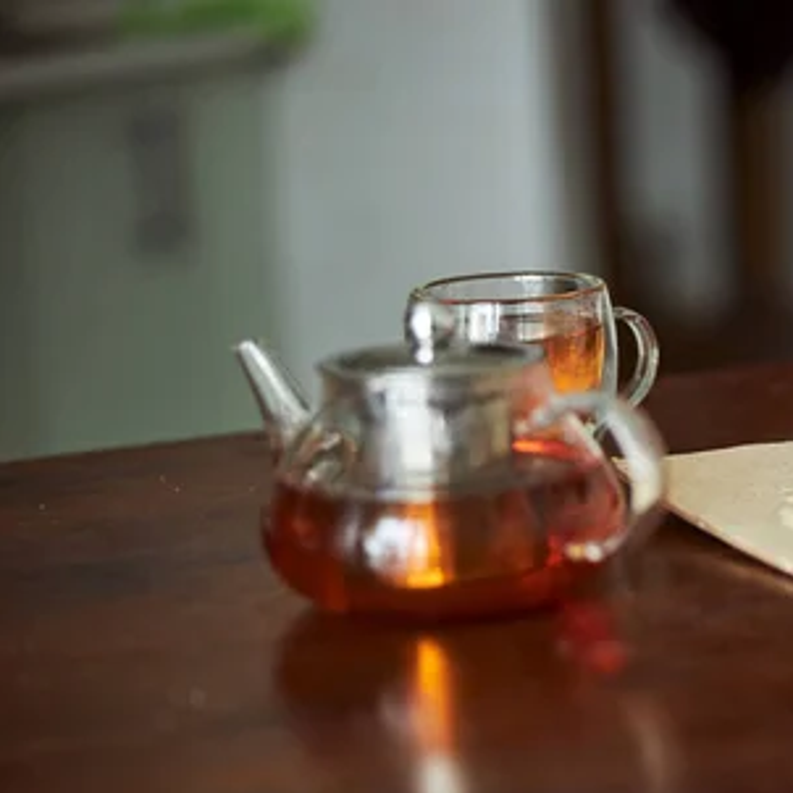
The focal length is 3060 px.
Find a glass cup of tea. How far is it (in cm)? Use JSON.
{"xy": [552, 326], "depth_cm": 141.0}
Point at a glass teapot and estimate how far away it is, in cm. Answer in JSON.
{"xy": [447, 476], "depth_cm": 119.8}
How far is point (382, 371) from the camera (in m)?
1.201
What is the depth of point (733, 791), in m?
1.068
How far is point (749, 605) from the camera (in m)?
1.246
